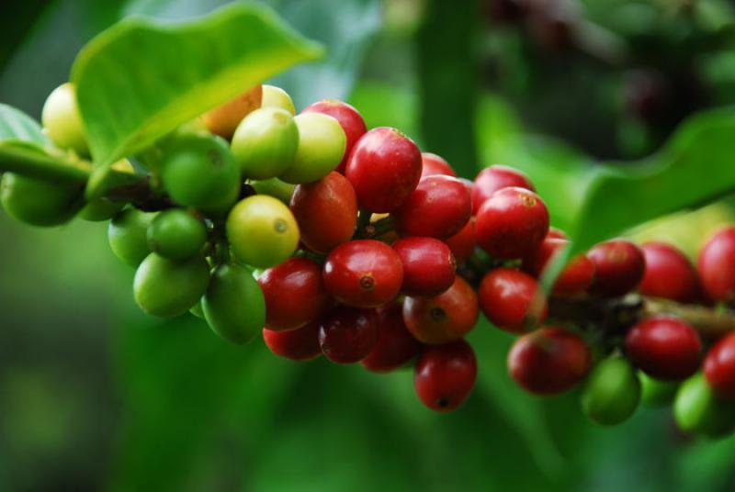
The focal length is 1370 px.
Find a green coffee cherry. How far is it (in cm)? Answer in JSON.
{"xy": [200, 173], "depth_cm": 22.1}
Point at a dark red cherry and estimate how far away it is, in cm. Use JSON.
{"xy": [383, 169], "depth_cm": 24.6}
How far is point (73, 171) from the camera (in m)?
0.23
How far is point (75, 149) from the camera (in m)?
0.23
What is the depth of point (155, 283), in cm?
23.5
